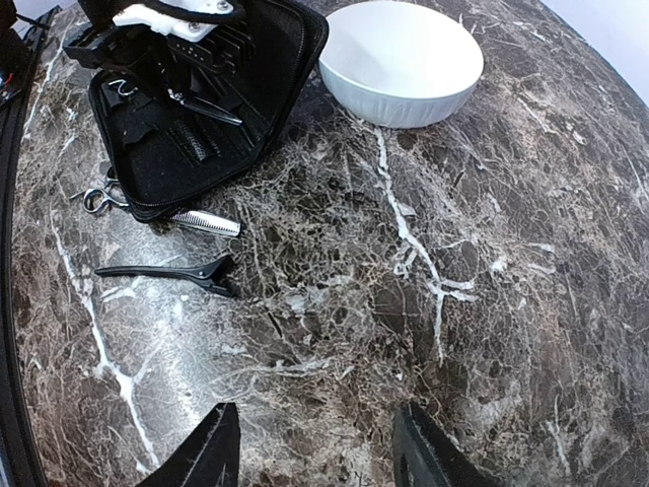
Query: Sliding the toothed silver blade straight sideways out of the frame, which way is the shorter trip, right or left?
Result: left
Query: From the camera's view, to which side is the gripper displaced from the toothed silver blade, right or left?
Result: right
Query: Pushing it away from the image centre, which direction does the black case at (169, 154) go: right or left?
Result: left
